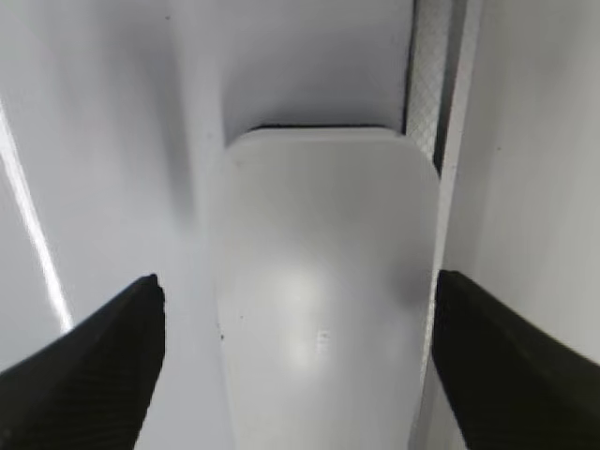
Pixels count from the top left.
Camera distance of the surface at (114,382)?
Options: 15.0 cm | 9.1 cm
9.1 cm
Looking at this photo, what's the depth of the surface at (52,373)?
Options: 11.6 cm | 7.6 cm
7.6 cm
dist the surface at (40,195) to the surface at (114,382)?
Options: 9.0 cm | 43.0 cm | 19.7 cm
9.0 cm
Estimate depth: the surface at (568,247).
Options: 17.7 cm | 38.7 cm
17.7 cm
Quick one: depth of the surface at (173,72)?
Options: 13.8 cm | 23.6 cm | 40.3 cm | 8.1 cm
13.8 cm
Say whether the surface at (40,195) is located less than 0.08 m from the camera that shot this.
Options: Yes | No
No
